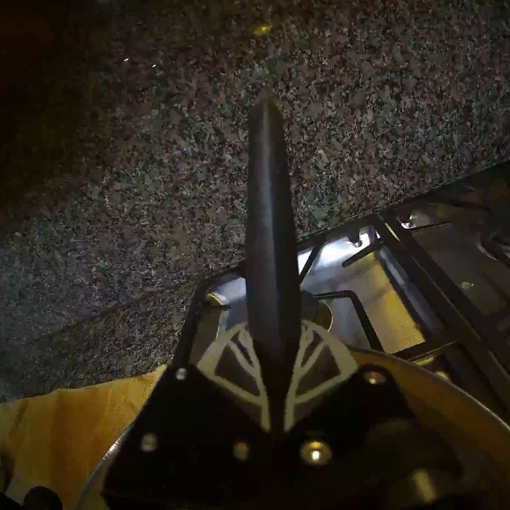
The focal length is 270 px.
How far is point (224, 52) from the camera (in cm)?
34.1
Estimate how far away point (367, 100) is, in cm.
38.5
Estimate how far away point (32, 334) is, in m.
0.576
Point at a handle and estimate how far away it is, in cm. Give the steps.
Pixel: (272, 259)
Edge pixels: (245, 267), (297, 265)
Apparent size = √((297 - 245)² + (267 - 265)²) = 52 px
Physical size ≈ 2.0 cm
Distance = focal length · physical size / apparent size = 270 · 2.0 / 52 = 10.4 cm
